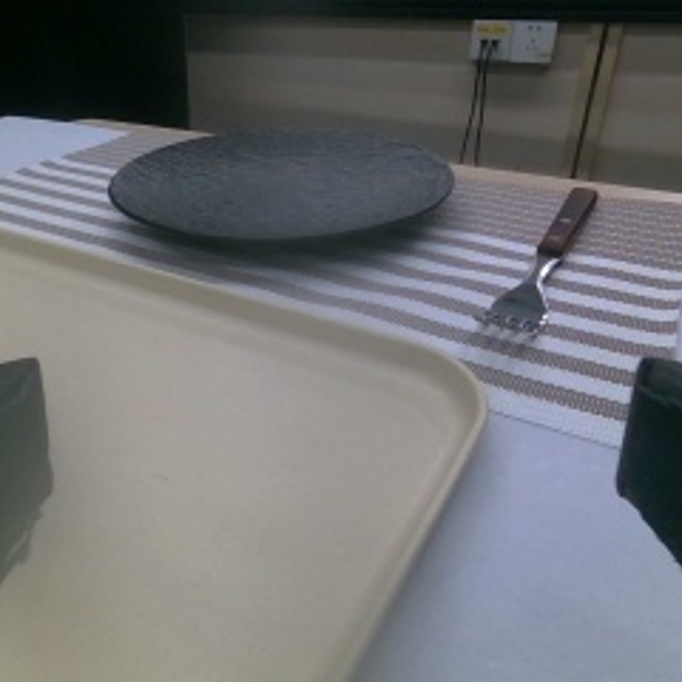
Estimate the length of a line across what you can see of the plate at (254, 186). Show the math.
Real span ≈ 20.2 cm
Opposite edges: (109, 186), (453, 186)
Span in the image = 453 - 109 = 344 px
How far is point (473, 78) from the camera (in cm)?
136.8
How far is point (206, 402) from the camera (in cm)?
22.2
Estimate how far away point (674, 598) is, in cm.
15.1
